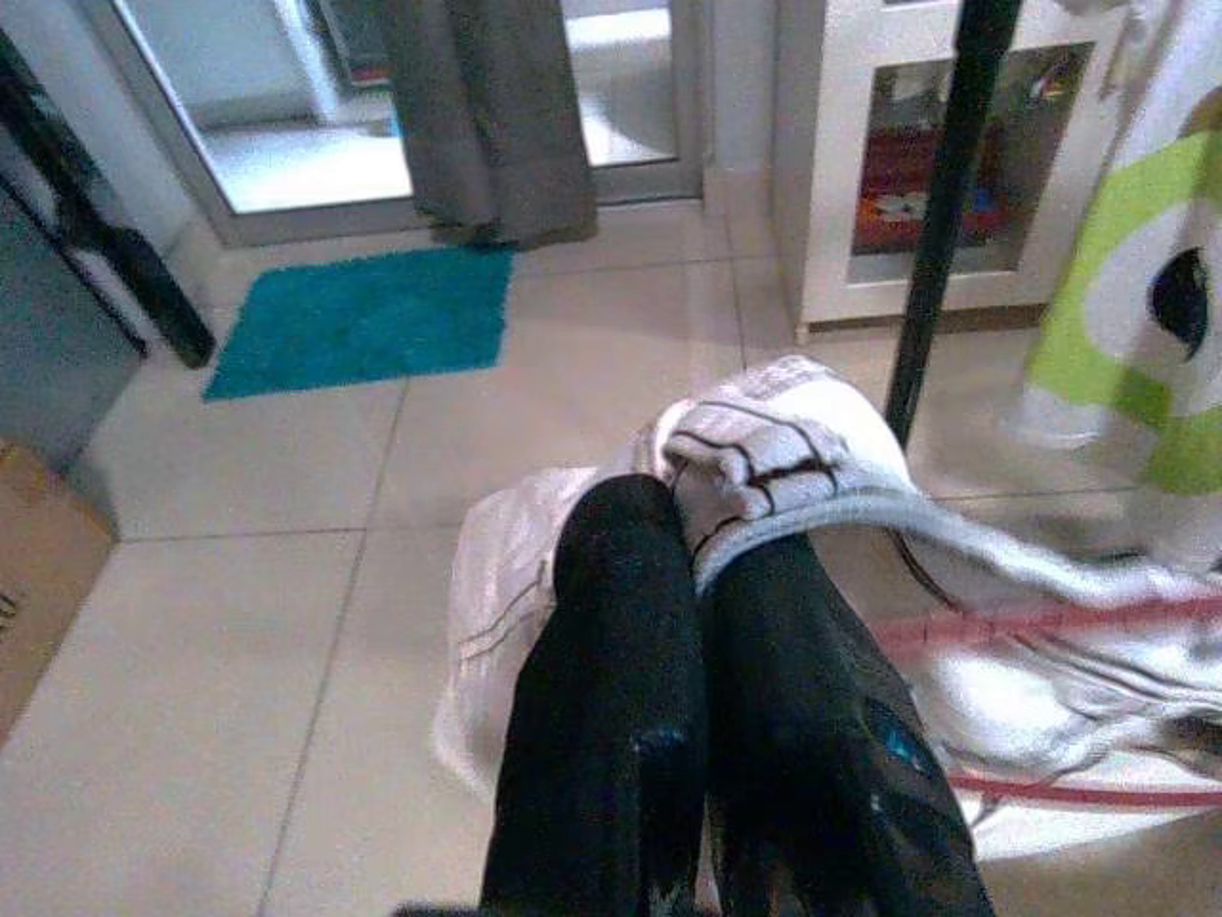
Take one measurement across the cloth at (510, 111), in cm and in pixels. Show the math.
Real size ≈ 25.0 cm
Opposite edges: (401, 132), (576, 100)
Size in pixels = sqrt((576 - 401)^2 + (132 - 100)^2) = 178 px
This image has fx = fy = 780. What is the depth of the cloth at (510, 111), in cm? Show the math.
Depth = focal length * real size / size in pixels = 780 * 25.0 / 178 = 109.6 cm
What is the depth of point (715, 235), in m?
1.287
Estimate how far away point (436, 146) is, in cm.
108.3
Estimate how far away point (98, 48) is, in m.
1.173
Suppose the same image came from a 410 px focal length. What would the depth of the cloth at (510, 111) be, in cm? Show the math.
Depth = focal length * real size / size in pixels = 410 * 25.0 / 178 = 57.6 cm
